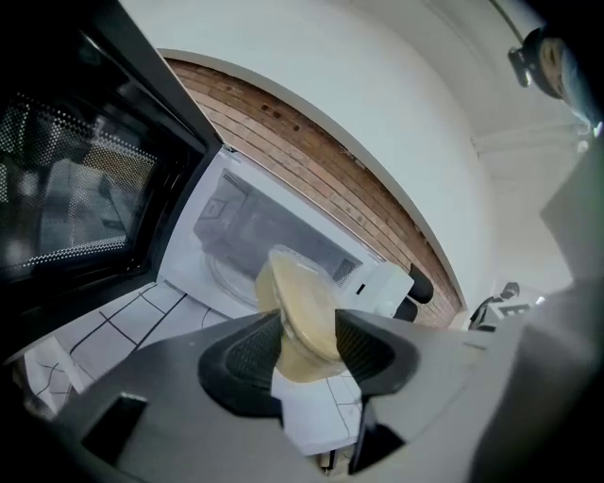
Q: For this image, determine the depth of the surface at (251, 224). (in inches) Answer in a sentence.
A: From where the picture was taken, the surface at (251, 224) is about 17.8 inches away.
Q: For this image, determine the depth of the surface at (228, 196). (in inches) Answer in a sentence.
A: From where the picture was taken, the surface at (228, 196) is about 13.3 inches away.
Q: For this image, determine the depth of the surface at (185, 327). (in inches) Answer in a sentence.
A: From where the picture was taken, the surface at (185, 327) is about 6.3 inches away.
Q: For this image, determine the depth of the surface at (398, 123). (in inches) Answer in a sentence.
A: From where the picture was taken, the surface at (398, 123) is about 21.6 inches away.
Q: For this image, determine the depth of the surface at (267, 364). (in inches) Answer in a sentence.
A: From where the picture was taken, the surface at (267, 364) is about 3.4 inches away.
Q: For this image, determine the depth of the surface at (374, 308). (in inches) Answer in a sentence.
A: From where the picture was taken, the surface at (374, 308) is about 9.3 inches away.
